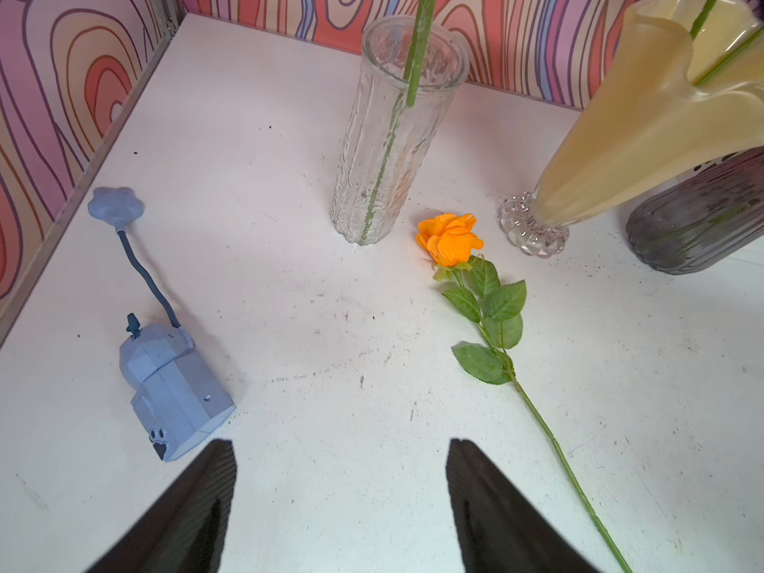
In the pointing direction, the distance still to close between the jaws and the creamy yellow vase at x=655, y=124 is 8 inches.
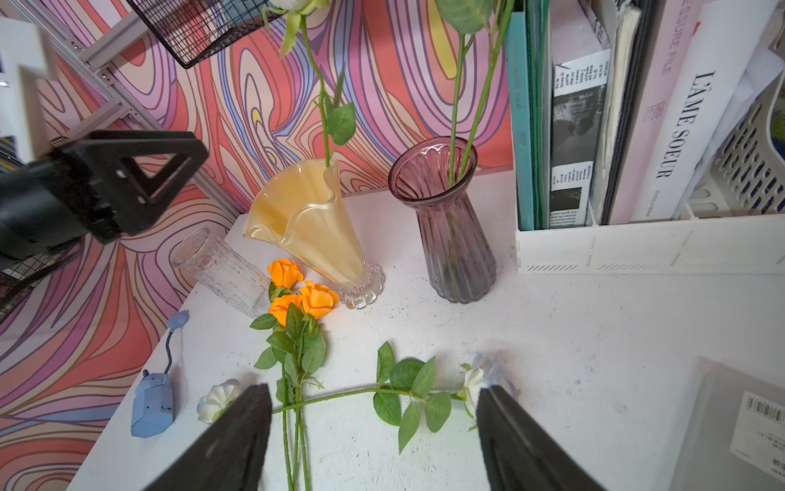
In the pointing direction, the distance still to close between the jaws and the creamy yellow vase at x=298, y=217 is 10 inches.
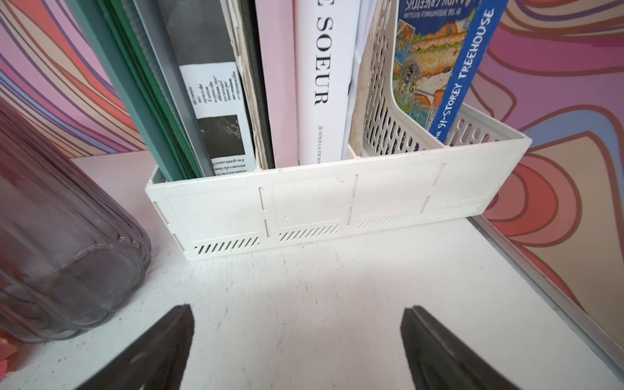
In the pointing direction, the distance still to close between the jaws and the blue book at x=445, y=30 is 7 inches.
